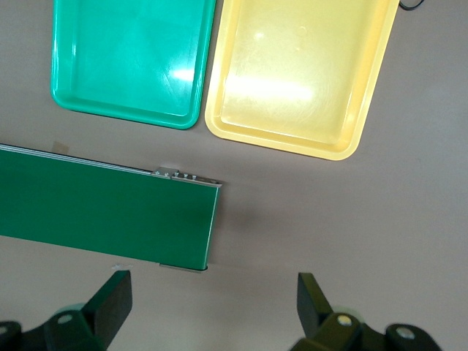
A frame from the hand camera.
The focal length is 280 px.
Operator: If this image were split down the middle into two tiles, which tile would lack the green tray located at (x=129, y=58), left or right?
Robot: right
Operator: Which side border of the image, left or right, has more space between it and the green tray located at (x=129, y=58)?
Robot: right
